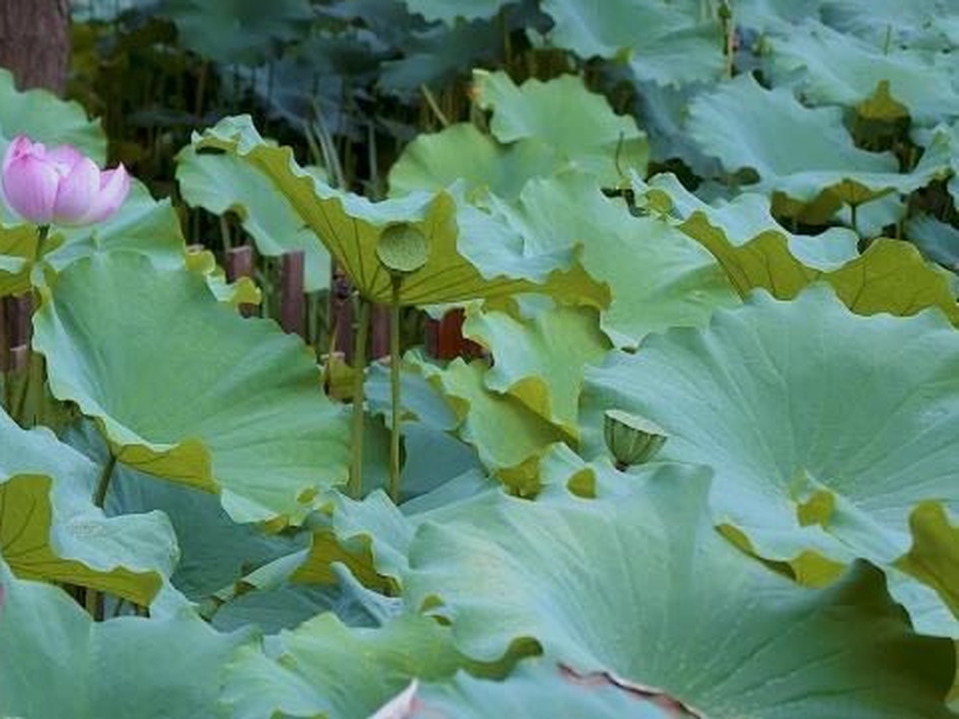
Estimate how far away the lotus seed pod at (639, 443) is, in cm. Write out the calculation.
Opposite edges: (603, 438), (667, 438)
Actual size: about 8.4 cm
Apparent size = 667 - 603 = 64 px
Focal length: about 4910 px
Distance = focal length * actual size / apparent size = 4910 * 8.4 / 64 = 644.4 cm
